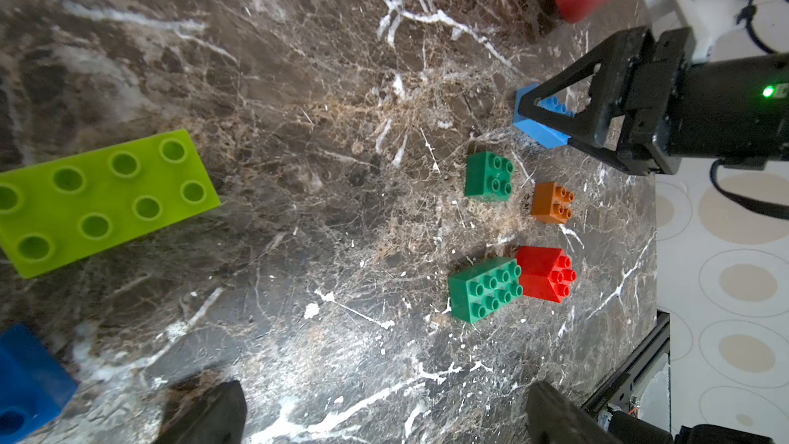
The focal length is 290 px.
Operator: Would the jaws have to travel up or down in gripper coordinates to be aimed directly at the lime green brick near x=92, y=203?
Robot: Move up.
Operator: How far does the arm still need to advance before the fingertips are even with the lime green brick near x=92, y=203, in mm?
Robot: Roughly 34 mm.
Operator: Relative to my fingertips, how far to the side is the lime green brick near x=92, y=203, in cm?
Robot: My estimate is 10.3 cm to the left.
